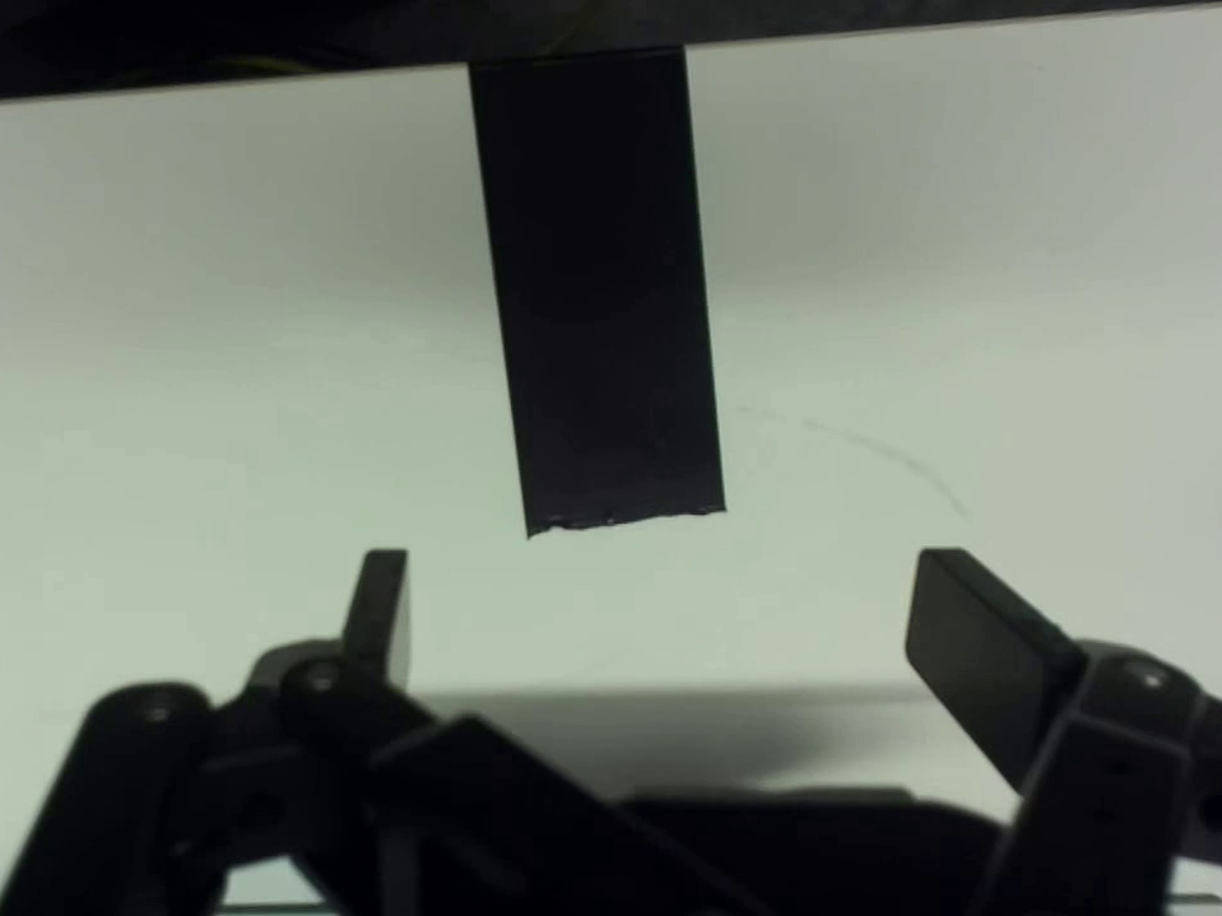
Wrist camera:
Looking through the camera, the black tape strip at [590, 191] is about twenty-two centimetres away.
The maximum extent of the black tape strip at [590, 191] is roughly eleven centimetres.
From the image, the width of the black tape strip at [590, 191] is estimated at five centimetres.
